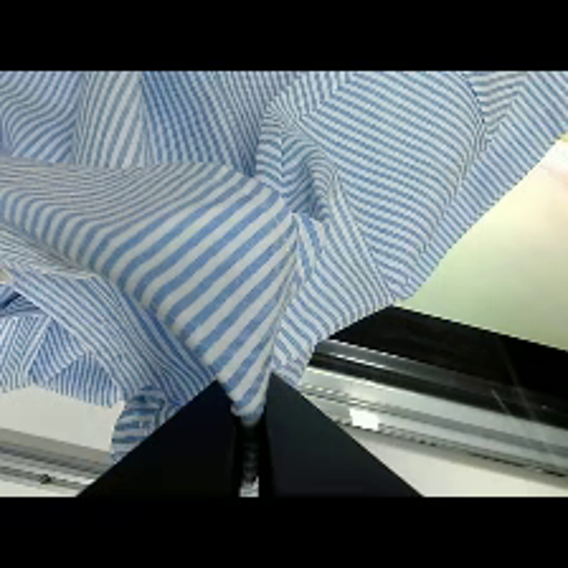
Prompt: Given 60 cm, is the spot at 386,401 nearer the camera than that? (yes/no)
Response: Yes.

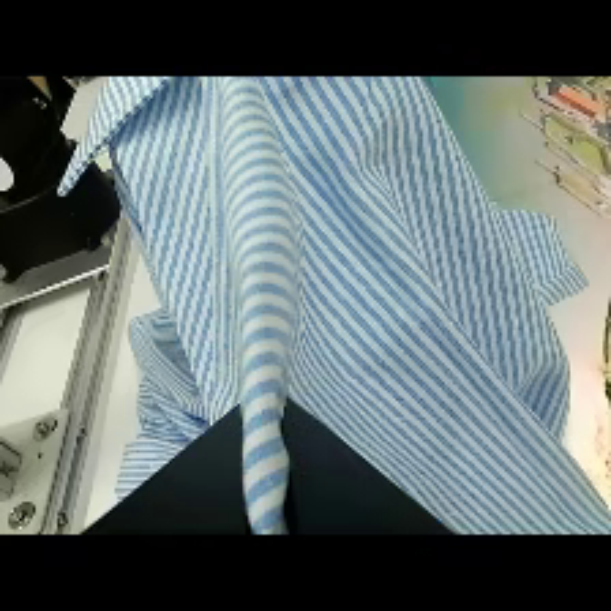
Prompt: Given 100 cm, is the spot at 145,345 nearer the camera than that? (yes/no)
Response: Yes.

